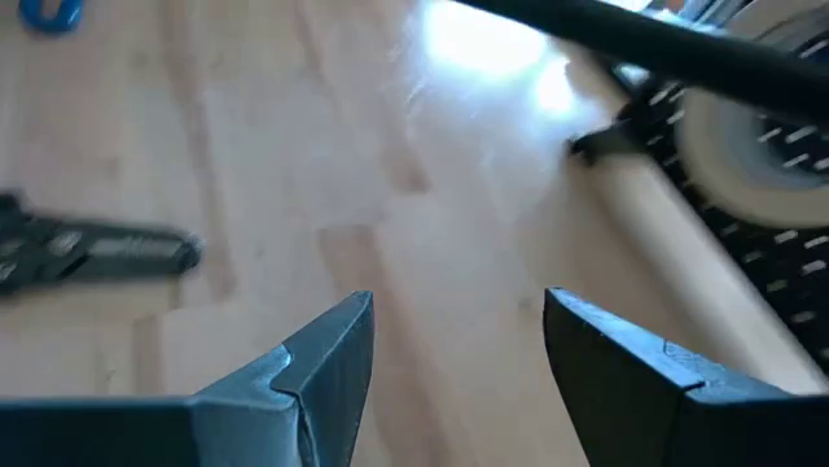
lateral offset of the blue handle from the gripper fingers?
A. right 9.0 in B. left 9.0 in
B. left 9.0 in
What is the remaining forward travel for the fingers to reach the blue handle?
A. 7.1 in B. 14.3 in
A. 7.1 in
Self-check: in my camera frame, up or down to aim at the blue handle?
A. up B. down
A. up
